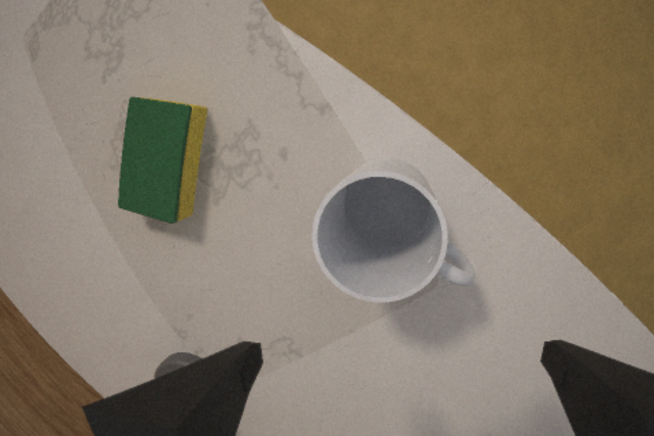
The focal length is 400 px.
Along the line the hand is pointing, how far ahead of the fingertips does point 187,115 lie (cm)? 17.8cm
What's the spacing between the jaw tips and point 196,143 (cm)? 27.1cm
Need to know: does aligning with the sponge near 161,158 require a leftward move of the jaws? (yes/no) Yes
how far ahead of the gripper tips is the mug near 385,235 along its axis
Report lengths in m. 0.199m
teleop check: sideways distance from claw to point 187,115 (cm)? Left: 16.4cm
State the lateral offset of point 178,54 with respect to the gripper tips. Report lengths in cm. Left: 19.2cm
